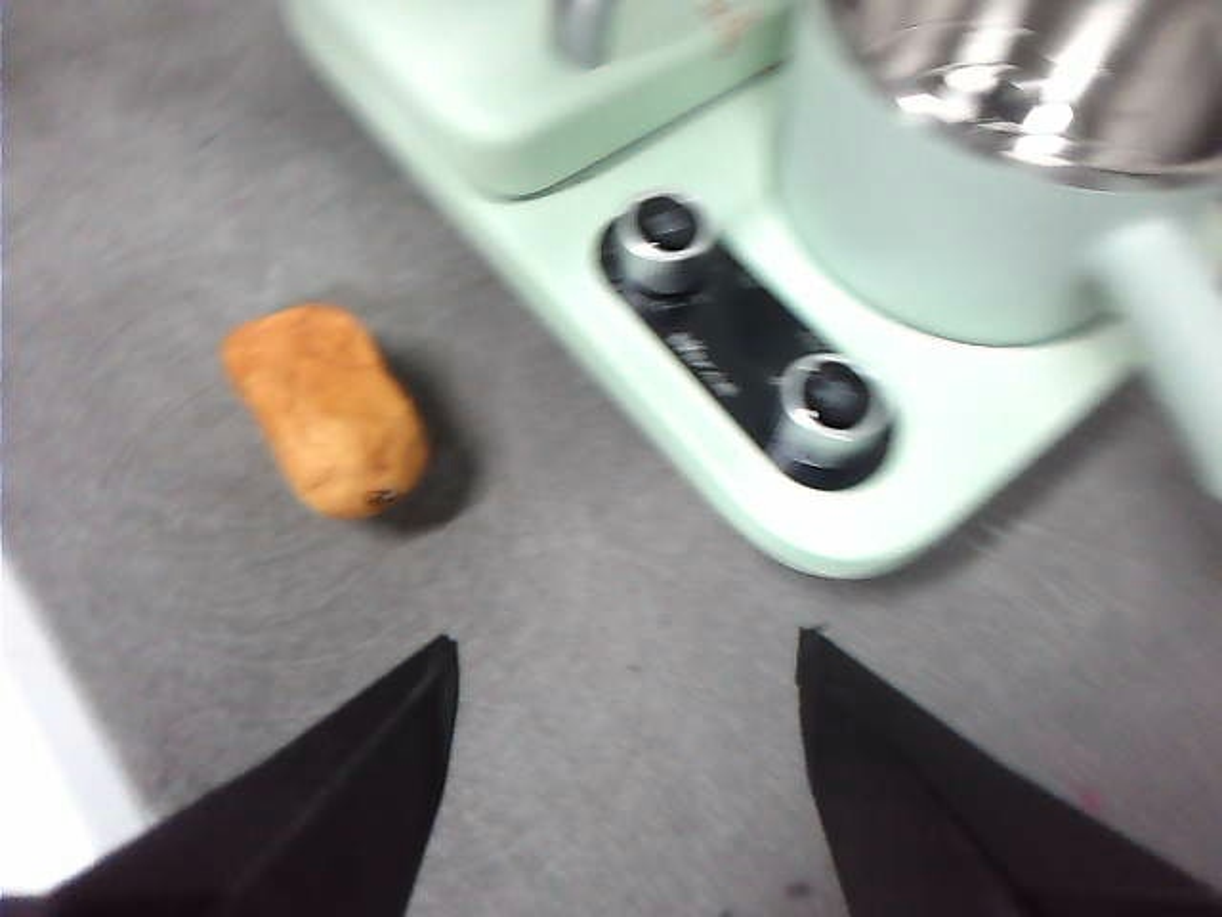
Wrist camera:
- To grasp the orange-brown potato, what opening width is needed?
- 4.8 cm
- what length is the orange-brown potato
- 8.2 cm
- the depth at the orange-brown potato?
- 28.9 cm
